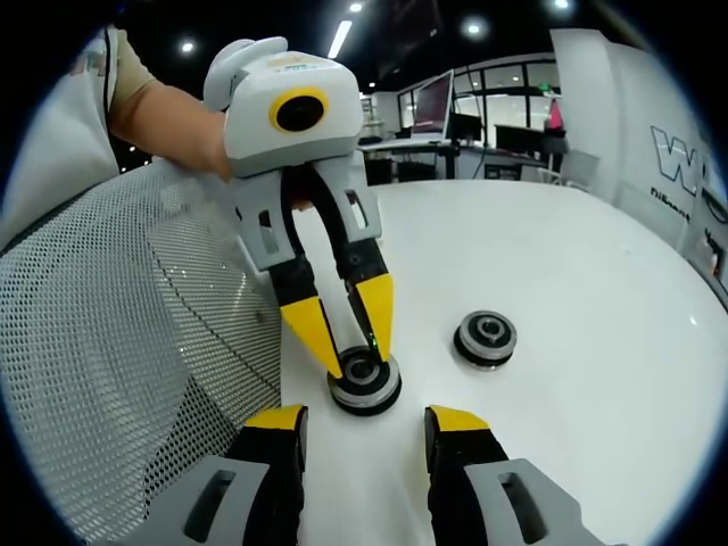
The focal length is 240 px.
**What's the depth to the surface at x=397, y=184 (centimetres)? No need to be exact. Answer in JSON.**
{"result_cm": 57}

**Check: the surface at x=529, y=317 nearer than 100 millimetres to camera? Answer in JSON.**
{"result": false}

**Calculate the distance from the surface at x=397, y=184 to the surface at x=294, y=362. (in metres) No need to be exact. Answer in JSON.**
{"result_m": 0.53}

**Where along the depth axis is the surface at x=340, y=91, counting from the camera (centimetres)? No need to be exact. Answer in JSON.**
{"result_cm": 9}

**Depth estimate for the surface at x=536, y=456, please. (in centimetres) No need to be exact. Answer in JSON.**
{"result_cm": 9}

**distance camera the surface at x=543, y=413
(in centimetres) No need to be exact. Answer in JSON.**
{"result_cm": 11}

